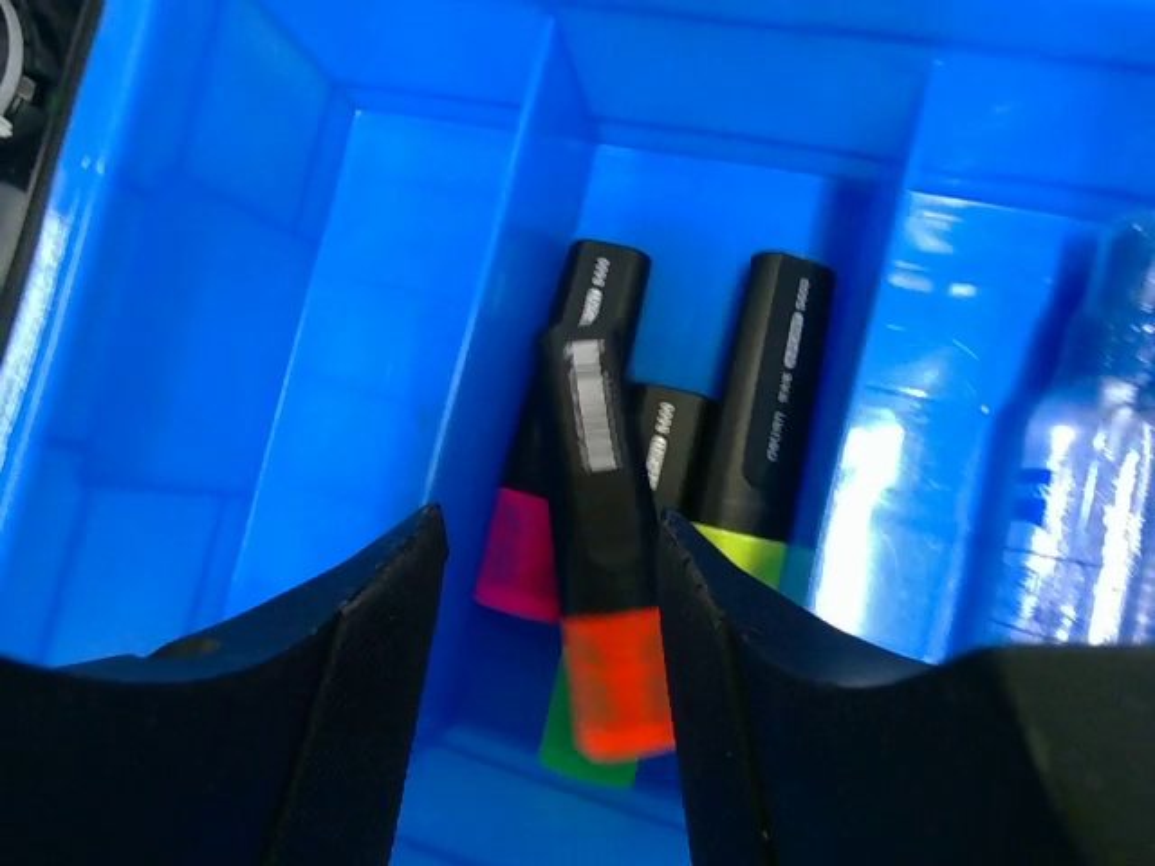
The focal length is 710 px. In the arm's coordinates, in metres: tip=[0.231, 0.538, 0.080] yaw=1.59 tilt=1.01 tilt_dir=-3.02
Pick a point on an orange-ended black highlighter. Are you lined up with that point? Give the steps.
Orange-ended black highlighter: at (605, 542)
Spot straight below the gripper: (571, 523)
Offset right in the picture ≈ 0.008 m
Offset up in the picture ≈ -0.004 m
Picture right, in the arm's axes = (cos(yaw), sin(yaw)) = (cos(1.59), sin(1.59)) = (-0.019, 1.000)
Picture up, in the arm's axes = (-sin(yaw), cos(yaw)) = (-1.000, -0.019)
Move = offset right × picture right + offset up × picture up = 0.008 × (-0.019, 1.000) + (-0.004) × (-1.000, -0.019) = (0.004, 0.008) m
Goal = tip + move = (0.231, 0.538) + (0.004, 0.008) = (0.235, 0.546) m
Distance to move = √(0.004² + 0.008²) = 0.009 m
Lined up (within 0.02 m)? 0.009 < 0.02, so yes
